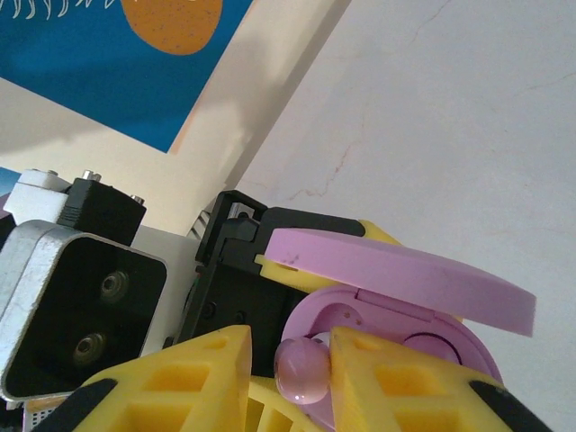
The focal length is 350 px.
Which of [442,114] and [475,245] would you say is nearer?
[475,245]

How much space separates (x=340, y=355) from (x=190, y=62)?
60.5cm

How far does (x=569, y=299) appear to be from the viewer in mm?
293

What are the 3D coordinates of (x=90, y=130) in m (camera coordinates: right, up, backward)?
(-0.308, 0.133, -0.554)

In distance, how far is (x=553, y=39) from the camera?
0.364 metres

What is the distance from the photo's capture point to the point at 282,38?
644 millimetres

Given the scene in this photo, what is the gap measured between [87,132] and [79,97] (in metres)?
0.054

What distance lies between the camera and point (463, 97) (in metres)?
0.414

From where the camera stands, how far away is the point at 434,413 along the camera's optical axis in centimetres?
5.7

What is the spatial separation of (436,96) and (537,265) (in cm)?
23.3

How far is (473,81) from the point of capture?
16.16 inches

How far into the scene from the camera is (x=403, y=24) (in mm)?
512

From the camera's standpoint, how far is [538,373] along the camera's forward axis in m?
0.292

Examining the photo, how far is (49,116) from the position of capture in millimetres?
518

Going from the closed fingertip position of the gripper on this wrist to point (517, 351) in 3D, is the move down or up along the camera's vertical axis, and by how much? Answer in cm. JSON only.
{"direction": "down", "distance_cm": 8.6}

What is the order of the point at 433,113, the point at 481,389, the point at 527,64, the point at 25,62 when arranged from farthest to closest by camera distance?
the point at 25,62 > the point at 433,113 > the point at 527,64 > the point at 481,389

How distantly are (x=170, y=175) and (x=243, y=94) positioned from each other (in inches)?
8.08

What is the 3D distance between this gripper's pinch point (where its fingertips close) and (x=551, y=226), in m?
0.328

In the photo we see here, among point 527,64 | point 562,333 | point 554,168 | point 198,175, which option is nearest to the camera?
point 562,333

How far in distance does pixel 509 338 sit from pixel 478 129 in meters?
0.221

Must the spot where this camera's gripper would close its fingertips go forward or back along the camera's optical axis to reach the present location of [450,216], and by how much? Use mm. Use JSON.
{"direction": "forward", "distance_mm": 288}

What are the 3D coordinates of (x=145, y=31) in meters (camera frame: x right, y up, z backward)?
(-0.211, 0.277, -0.528)

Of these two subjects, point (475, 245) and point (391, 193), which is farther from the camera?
point (391, 193)

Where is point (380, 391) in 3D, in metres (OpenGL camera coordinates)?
(0.016, -0.031, -0.061)

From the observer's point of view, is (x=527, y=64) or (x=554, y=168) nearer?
(x=554, y=168)

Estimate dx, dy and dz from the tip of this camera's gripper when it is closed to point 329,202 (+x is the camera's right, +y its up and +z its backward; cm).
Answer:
(6.2, 5.2, -41.3)

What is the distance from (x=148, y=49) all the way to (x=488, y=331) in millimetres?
584
